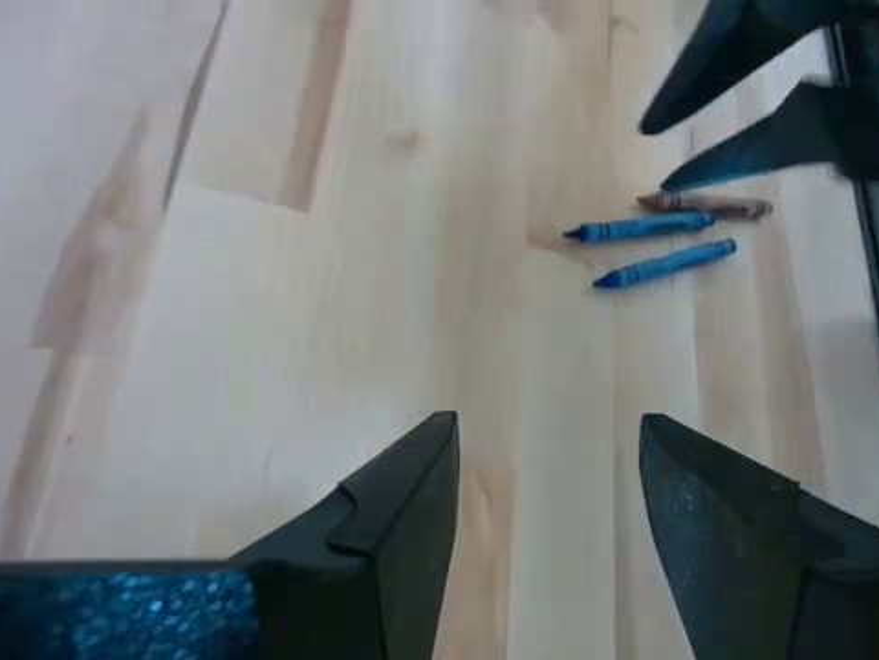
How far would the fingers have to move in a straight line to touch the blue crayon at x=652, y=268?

about 18.2 centimetres

